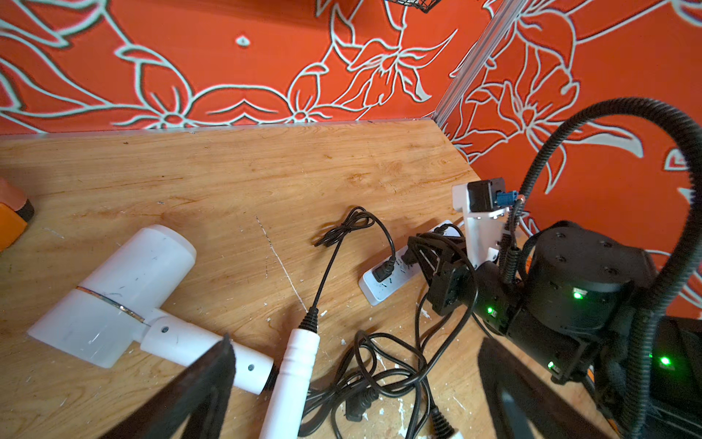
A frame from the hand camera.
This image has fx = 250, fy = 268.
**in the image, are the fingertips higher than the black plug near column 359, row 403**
yes

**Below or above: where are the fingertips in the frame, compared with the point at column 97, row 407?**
above

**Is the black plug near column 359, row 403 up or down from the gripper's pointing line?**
down

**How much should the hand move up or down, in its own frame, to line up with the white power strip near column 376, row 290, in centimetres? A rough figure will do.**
16 cm down

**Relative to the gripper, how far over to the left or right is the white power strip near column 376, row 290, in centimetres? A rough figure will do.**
3 cm right

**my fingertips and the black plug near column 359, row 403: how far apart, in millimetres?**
about 230 mm

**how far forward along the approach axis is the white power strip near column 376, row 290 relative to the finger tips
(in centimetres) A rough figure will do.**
about 20 cm

